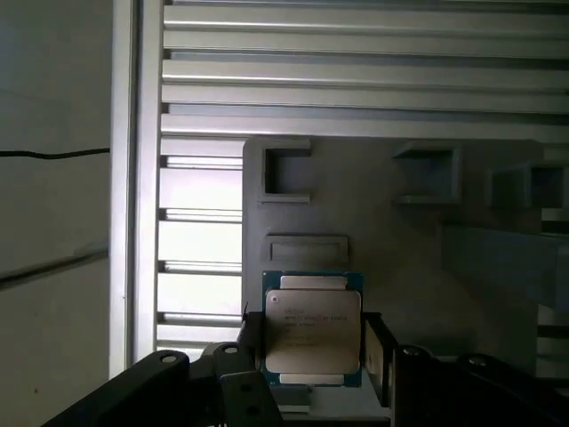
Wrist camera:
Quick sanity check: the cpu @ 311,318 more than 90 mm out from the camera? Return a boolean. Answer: True
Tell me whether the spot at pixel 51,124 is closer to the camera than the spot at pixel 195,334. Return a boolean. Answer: False
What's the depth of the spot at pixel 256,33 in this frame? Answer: The estimated depth of the spot at pixel 256,33 from the camera is 257 mm.
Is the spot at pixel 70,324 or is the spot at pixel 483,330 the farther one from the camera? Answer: Of the spot at pixel 70,324 and the spot at pixel 483,330, the more distant from the viewpoint is the spot at pixel 70,324.
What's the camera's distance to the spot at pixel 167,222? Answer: Looking through the camera, the spot at pixel 167,222 is about 264 mm away.
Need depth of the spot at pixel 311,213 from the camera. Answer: The distance from the camera to the spot at pixel 311,213 comes out to 255 mm.
